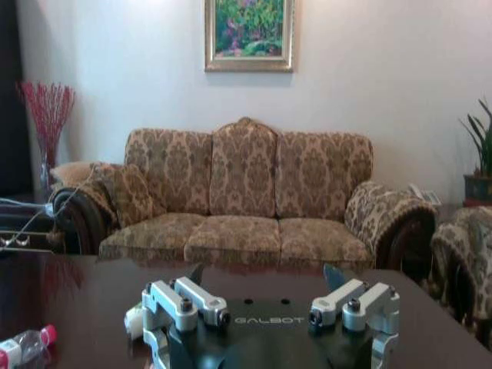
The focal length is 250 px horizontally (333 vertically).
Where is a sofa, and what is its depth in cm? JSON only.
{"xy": [246, 192], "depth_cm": 195.5}
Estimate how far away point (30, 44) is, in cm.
234.3
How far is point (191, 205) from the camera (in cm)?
197.1
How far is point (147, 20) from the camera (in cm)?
224.8
